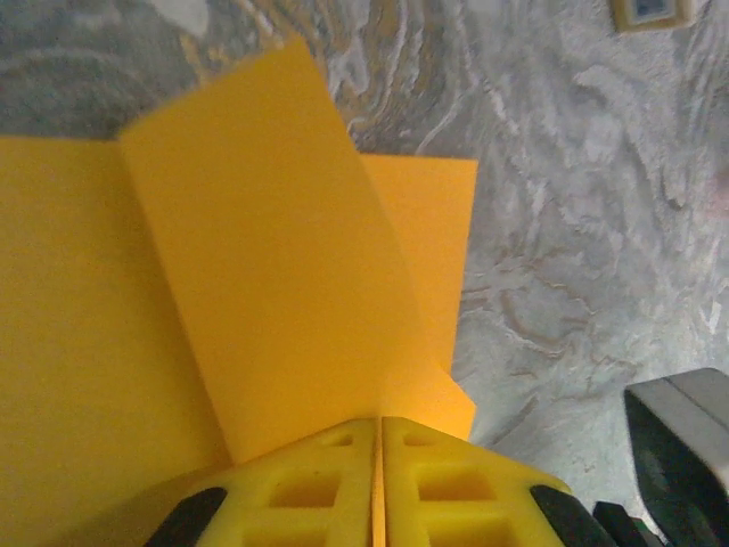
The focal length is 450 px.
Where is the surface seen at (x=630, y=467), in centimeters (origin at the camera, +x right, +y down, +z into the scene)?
(14.8, 11.0, 25.2)

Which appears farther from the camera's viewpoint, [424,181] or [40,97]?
[424,181]

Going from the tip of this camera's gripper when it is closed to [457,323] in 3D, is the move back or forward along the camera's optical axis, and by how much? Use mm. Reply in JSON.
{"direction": "forward", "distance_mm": 18}

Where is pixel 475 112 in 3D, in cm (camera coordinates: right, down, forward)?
(2.3, -3.5, 9.7)

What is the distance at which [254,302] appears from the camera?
6.8 centimetres

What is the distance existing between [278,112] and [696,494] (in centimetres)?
11.4

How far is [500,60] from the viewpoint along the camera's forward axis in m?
0.098

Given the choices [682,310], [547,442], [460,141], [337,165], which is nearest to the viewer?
[337,165]

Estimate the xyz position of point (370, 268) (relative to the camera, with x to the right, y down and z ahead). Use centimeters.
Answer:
(0.0, -0.1, 8.1)

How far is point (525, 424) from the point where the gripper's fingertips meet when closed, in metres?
0.078

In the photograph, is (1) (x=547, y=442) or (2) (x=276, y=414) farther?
(1) (x=547, y=442)

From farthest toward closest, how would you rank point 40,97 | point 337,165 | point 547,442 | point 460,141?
point 547,442 → point 460,141 → point 337,165 → point 40,97

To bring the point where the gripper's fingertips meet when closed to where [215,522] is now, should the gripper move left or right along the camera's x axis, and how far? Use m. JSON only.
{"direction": "left", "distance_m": 0.021}

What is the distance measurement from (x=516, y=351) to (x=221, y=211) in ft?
0.333

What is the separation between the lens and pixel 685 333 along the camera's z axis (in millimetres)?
256

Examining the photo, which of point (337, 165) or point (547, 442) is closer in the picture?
point (337, 165)

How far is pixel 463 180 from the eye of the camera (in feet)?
0.319

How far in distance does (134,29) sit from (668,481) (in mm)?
140

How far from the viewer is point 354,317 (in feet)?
0.266

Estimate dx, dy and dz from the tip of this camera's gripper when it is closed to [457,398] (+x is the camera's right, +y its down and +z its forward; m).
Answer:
(0.020, -0.004, 0.019)

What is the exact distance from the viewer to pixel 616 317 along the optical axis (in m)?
0.180

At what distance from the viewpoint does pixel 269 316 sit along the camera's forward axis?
0.230 ft

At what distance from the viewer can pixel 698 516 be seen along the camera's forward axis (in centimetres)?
9.9

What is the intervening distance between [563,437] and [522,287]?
8.3cm

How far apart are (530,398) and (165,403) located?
0.392 ft

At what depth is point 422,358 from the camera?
0.097 meters

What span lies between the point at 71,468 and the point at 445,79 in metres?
0.090
